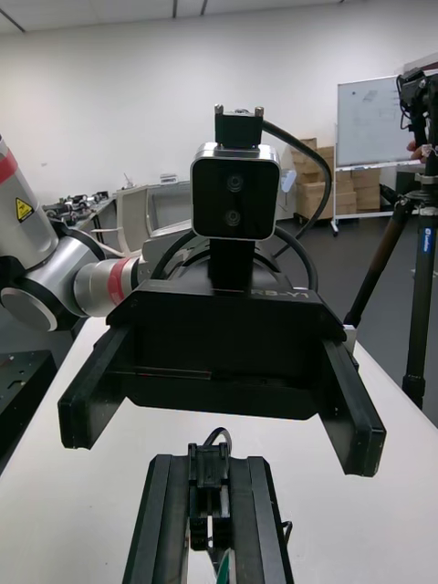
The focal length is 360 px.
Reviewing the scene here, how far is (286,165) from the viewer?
462.5cm

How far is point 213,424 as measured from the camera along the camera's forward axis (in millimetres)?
636

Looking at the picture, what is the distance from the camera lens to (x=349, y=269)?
335.9 cm

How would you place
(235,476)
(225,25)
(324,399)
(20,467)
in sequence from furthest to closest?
(225,25) → (20,467) → (324,399) → (235,476)

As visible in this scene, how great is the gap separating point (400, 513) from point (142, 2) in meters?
4.87

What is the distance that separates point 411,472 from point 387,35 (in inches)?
210.60

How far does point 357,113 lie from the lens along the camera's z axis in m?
3.98

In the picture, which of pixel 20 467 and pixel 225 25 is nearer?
pixel 20 467

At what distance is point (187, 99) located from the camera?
168.61 inches

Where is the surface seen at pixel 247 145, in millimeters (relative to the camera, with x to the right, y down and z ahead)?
(16, -71, 172)

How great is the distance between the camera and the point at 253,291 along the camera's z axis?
179 mm

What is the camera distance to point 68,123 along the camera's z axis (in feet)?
14.03

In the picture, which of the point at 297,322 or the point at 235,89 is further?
the point at 235,89

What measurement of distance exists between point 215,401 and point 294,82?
195.90 inches

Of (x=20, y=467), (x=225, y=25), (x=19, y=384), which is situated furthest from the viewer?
(x=225, y=25)

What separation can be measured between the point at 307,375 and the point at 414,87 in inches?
37.21

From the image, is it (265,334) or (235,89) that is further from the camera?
(235,89)

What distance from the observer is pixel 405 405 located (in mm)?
626

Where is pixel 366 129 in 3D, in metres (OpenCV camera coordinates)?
(1.724, -1.859, 4.028)

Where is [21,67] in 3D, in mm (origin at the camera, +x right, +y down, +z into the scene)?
(-2231, -2621, 4107)

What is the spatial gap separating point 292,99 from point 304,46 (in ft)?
1.95

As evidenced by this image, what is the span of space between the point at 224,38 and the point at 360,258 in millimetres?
3014

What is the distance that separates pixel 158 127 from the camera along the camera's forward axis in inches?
171.25
